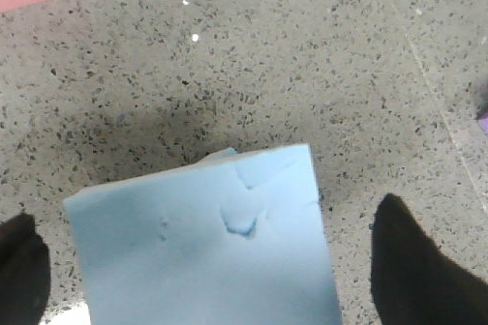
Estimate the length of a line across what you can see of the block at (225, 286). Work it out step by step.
Actual size: about 5.6 cm
Opposite edges: (91, 315), (329, 264)
Size in the image = sqrt((329 - 91)^2 + (315 - 264)^2) = 243 px
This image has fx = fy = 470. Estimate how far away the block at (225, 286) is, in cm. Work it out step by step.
Depth = focal length * actual size / size in the image = 470 * 5.6 / 243 = 10.8 cm
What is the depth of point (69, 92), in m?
0.223
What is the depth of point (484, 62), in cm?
26.1
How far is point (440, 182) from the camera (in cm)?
25.2
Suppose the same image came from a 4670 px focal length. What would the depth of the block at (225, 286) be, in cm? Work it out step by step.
Depth = focal length * actual size / size in the image = 4670 * 5.6 / 243 = 107.6 cm
